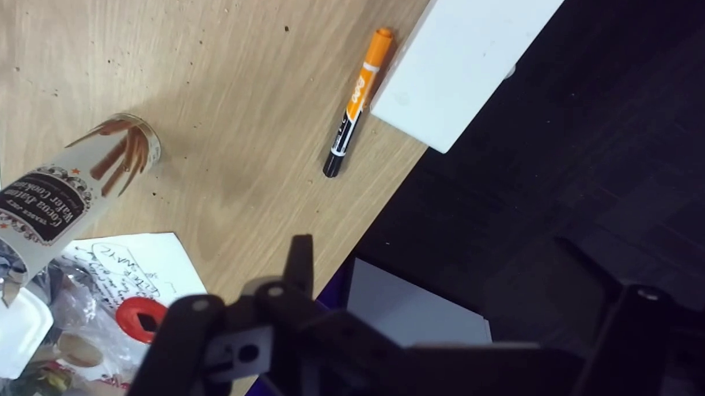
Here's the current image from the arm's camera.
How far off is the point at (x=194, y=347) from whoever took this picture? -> 9.2 centimeters
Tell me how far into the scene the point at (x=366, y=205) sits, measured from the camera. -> 48.2 centimeters
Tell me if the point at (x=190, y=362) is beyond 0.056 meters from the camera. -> Yes
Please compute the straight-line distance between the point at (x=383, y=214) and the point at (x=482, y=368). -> 134.8 centimeters
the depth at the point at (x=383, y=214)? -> 143.5 centimeters
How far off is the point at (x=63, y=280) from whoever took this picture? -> 61.9 centimeters
